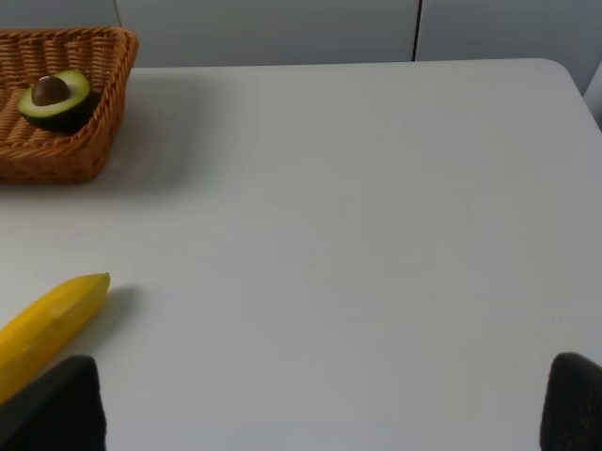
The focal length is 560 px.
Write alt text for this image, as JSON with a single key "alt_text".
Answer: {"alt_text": "View from a gripper over a white table with a woven basket containing half an avocado and a long yellow object nearby"}
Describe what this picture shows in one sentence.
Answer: A wicker basket holding a halved avocado and a yellow banana-like object sit at the left of a mostly empty white table, with dark gripper fingers at the bottom corners.
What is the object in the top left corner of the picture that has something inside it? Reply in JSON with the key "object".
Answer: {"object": "brown wicker basket"}
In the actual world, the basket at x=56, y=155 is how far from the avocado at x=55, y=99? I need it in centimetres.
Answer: 9.3 cm
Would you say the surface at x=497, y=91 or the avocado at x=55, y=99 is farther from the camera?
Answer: the surface at x=497, y=91
